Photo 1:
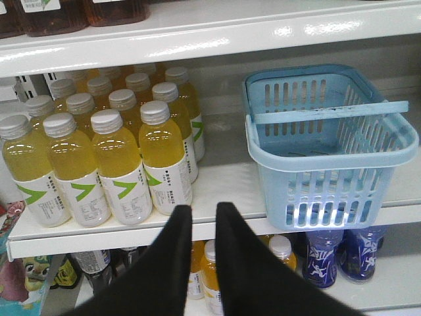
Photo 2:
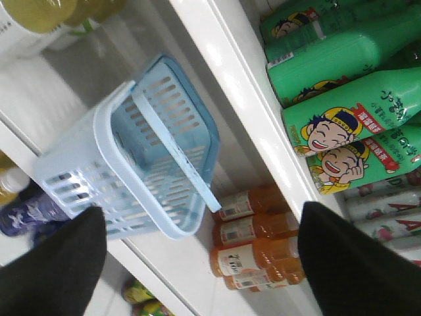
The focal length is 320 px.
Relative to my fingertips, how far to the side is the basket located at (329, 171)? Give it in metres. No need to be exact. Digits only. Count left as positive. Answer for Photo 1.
-0.16
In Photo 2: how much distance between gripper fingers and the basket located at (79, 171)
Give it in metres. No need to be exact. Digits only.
0.29
